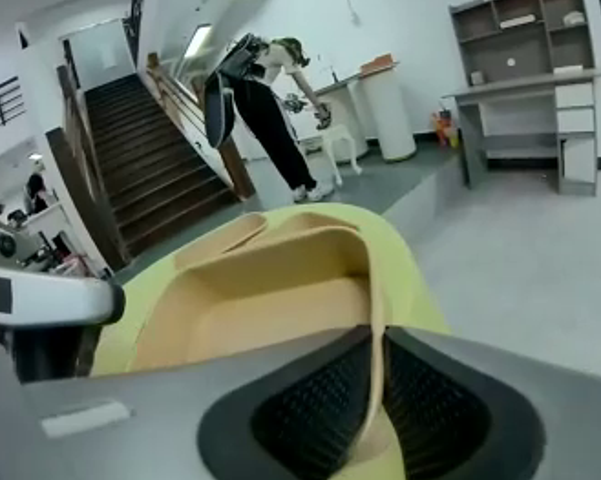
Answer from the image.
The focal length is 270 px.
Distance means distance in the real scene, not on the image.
1. What is the direct line distance between pixel (x=347, y=134) and pixel (x=216, y=196)?
about 1.52 m
2. Give the depth of pixel (x=329, y=48) relative to the camera.
about 2.35 m
3. Would pixel (x=216, y=196) be more than 2 m from the camera in this shot?
yep
4. I'd like the distance from the camera to pixel (x=311, y=227).
about 0.42 m
